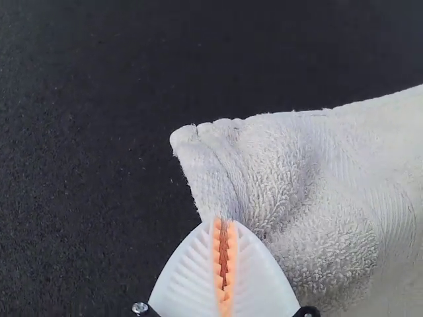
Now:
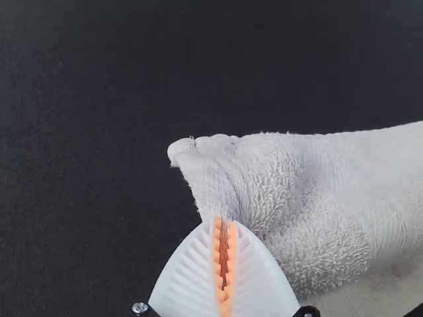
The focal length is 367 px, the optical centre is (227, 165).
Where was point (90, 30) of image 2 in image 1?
[106, 75]
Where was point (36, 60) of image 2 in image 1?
[40, 115]
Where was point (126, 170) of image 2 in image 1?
hidden
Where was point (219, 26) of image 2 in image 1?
[270, 75]
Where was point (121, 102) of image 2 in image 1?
[157, 185]
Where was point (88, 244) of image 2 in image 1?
out of view
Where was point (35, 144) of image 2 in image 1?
[49, 237]
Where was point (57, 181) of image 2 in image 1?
[84, 289]
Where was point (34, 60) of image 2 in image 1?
[37, 115]
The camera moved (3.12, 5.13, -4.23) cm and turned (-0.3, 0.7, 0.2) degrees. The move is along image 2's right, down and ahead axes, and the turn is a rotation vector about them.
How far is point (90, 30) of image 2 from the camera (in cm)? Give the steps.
Same point in image 1: (106, 75)
Lens distortion: too large to triangulate
Estimated depth ≈ 25.7 cm
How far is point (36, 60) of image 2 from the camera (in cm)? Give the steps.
Same point in image 1: (40, 115)
Lens distortion: too large to triangulate
Estimated depth ≈ 23.9 cm
